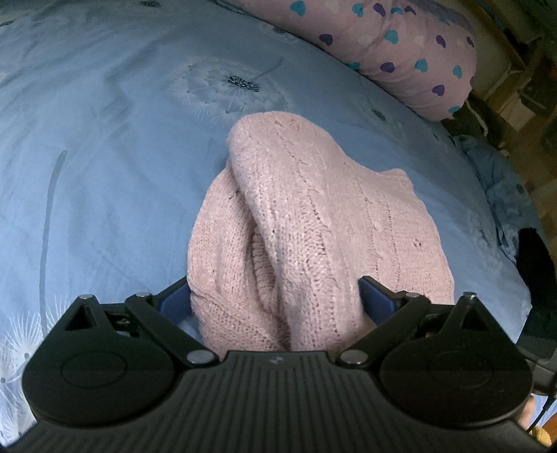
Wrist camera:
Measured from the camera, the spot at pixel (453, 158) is 714 millimetres away.
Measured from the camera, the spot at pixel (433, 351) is 54 millimetres away.
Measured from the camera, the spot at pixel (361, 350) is 64 millimetres away.
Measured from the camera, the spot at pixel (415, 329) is 74 millimetres away.
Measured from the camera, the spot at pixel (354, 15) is 511 millimetres away.
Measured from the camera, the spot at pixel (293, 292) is 116 millimetres away.
